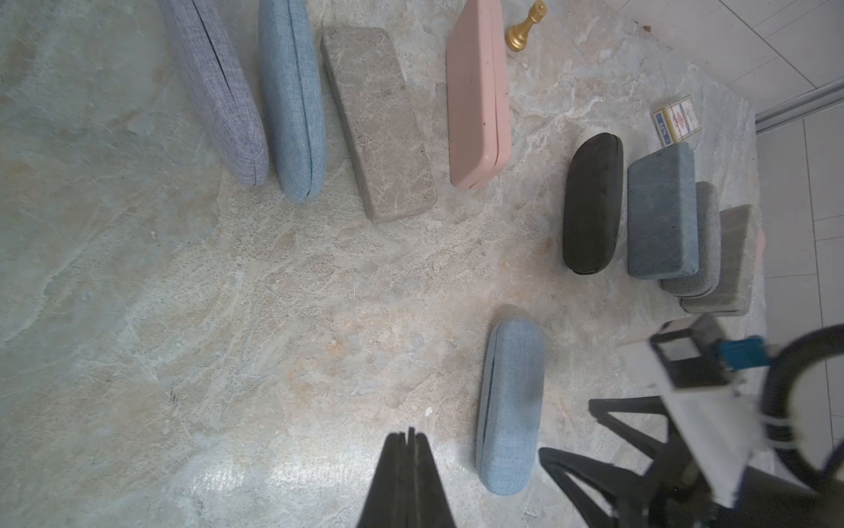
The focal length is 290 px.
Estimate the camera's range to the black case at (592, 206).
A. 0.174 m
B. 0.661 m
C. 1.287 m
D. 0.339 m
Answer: D
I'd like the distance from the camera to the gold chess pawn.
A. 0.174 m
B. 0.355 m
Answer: B
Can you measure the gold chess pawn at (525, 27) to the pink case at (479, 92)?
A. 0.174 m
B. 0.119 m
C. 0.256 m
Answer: A
